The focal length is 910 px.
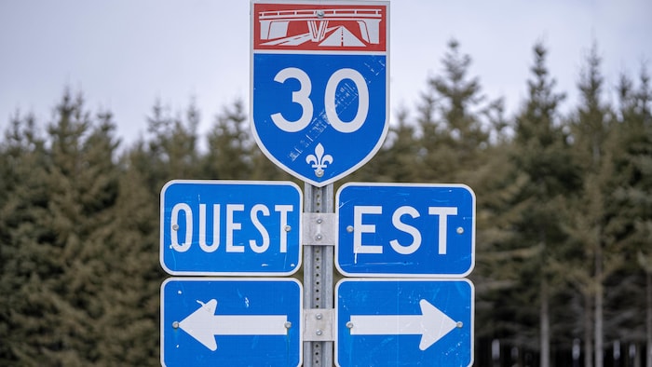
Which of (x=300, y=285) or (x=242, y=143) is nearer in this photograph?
(x=300, y=285)

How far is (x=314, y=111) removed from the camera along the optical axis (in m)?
3.26

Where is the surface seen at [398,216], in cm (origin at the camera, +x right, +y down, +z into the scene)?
(25, 12, 318)

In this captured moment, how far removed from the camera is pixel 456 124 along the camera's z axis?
35.2 meters

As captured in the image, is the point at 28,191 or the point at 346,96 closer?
the point at 346,96

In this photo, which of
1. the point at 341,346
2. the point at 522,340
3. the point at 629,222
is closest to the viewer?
the point at 341,346

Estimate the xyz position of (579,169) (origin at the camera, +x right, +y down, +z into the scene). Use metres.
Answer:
(10.28, -0.55, 36.97)

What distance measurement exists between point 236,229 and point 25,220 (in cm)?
3719

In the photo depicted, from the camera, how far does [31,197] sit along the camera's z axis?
3775cm

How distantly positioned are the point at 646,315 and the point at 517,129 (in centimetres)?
953

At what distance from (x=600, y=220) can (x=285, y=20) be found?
33418 millimetres

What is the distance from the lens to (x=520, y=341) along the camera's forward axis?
1657 inches

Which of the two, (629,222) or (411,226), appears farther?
(629,222)

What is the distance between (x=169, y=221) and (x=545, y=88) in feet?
120

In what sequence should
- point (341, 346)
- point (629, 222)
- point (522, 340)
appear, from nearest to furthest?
point (341, 346) < point (629, 222) < point (522, 340)

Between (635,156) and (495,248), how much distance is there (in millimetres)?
6692

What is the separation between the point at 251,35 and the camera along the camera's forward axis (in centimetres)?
334

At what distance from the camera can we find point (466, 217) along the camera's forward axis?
127 inches

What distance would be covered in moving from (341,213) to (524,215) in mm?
34417

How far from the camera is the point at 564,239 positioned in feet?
123

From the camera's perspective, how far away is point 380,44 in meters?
3.35

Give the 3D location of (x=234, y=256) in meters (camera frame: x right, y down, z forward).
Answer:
(-0.32, 0.25, 3.17)

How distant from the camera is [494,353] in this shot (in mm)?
49156
